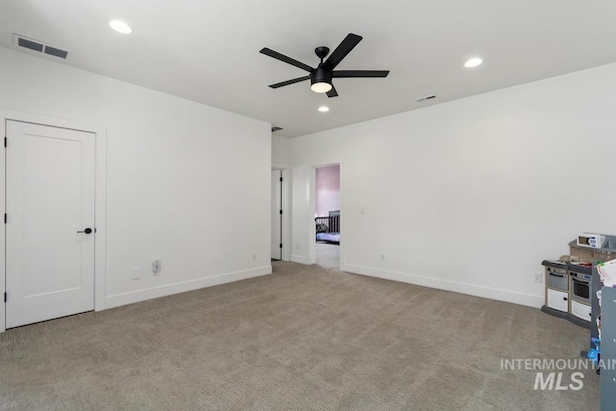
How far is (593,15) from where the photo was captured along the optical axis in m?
2.32

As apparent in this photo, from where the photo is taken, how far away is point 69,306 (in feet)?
10.4

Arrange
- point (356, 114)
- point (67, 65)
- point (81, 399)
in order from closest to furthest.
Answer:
point (81, 399) < point (67, 65) < point (356, 114)

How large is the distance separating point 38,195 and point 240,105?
2.77 metres

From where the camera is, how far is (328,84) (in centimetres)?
267

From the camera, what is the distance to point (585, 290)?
3049 mm

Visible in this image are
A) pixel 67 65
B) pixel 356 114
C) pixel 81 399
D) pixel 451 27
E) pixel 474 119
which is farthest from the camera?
pixel 356 114

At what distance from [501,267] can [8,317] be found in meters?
5.80

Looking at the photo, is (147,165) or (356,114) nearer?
(147,165)

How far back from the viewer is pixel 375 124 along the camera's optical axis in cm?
512

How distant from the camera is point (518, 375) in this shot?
2.16 meters

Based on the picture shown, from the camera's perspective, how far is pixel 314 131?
6.00 meters

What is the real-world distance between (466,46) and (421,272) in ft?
10.5

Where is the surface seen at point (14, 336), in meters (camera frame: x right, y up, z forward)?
(-2.86, -1.28, 2.66)

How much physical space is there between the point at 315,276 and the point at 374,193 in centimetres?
186

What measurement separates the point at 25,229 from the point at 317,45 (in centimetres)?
358

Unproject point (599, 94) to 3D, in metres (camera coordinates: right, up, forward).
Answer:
(3.29, 1.25, 3.21)

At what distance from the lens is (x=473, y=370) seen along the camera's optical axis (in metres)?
2.21

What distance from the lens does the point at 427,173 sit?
452cm

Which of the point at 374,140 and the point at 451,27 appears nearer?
the point at 451,27

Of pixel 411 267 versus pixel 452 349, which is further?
pixel 411 267

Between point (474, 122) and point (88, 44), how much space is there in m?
4.76

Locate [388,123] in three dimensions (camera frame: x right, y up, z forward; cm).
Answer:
(143, 144, 495)
